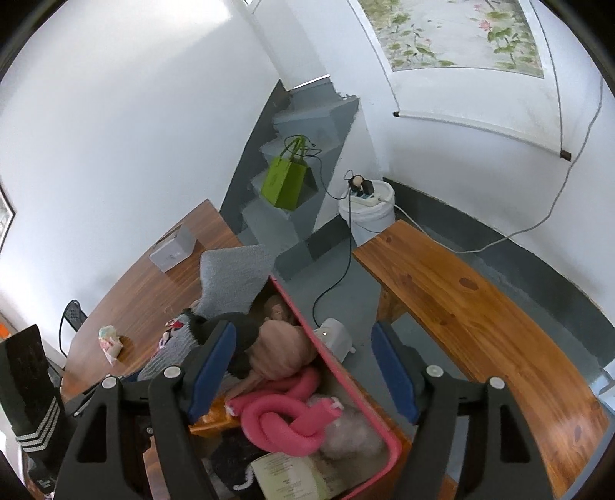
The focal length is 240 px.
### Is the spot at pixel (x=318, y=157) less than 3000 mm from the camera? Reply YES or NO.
YES

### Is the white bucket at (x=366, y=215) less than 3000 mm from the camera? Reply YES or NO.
YES

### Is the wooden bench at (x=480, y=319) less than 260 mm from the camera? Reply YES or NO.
NO

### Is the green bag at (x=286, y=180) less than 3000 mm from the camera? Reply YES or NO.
YES

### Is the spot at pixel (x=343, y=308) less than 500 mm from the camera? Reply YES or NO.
NO

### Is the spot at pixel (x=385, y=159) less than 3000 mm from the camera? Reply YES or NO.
YES

